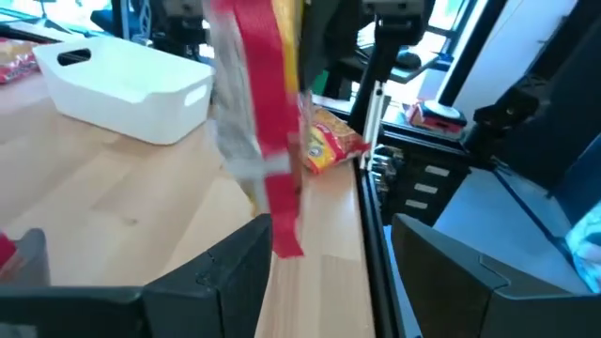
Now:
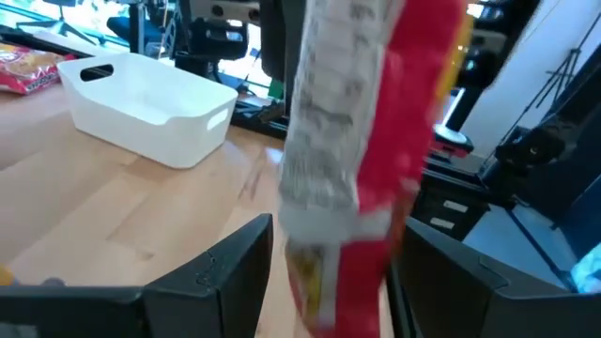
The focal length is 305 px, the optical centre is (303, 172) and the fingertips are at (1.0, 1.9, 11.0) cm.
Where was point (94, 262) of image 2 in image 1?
[82, 227]
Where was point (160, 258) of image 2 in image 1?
[144, 224]
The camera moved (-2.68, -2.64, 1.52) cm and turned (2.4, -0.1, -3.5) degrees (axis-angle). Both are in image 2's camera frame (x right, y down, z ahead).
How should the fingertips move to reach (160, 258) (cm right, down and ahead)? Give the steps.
Match in image 1: (144, 224)
Lens distortion: small
Corrected for the turn = (144, 224) rotated by (-2.4, 0.1, 3.5) degrees = (140, 227)
Shift in y = 227 - 258 = -31 px
Pixels from centre = 227 - 172 = 55 px
Depth = (focal length * move down - pixels from centre * move ahead) / shift = (305 * (-2.64) - 55 * 1.52) / (-31) = (-805.2 - 83.6) / (-31) = -888.8 / (-31) = 28.7 cm
Right of the camera ≈ -13.6 cm
Down from the camera ≈ 8.2 cm
Offset = (right, down, depth) - fingertips = (-13.6, 8.2, 28.7) - (1.0, 1.9, 11.0) = (-14.6, 6.3, 17.7) cm
Between the fingers? no
